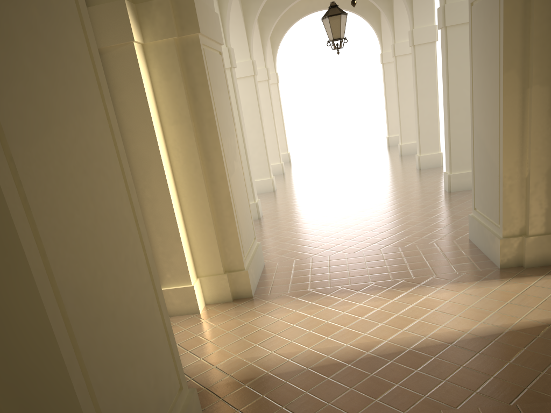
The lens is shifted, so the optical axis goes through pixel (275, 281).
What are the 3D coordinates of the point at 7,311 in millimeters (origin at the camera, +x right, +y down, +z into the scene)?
(-1310, 147, 2301)

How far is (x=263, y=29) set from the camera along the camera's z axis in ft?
56.8

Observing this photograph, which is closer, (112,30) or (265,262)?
(112,30)

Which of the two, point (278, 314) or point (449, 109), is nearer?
point (278, 314)

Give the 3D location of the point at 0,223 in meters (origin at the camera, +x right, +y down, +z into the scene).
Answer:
(-1.25, -0.26, 2.13)

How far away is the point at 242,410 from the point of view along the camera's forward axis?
4407 millimetres

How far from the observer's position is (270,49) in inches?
819

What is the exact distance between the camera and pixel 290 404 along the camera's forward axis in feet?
14.3

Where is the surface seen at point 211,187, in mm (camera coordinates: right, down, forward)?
(-885, -1302, 6543)

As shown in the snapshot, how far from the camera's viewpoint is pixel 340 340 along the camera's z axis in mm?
5357

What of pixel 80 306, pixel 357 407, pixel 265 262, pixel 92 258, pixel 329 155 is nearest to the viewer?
pixel 80 306

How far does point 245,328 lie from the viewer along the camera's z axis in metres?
6.06

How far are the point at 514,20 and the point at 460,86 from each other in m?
5.30

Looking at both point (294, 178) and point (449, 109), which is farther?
point (294, 178)

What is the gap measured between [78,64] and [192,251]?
13.3ft

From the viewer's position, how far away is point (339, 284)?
693 centimetres

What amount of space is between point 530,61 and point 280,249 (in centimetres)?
500

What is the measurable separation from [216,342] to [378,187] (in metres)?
8.89

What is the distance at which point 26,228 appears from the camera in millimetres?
2210

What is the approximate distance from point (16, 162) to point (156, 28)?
4380mm

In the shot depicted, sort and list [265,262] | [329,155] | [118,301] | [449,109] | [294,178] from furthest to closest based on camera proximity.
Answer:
1. [329,155]
2. [294,178]
3. [449,109]
4. [265,262]
5. [118,301]

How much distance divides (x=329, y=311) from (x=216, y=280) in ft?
5.90

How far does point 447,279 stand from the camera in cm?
645
